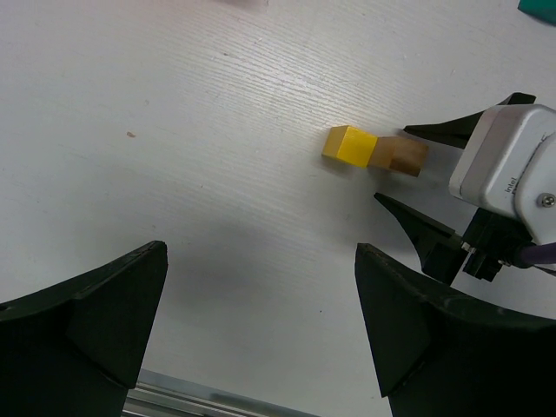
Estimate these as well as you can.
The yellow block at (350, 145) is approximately 2.6 cm in width.
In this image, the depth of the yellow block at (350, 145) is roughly 24.5 cm.
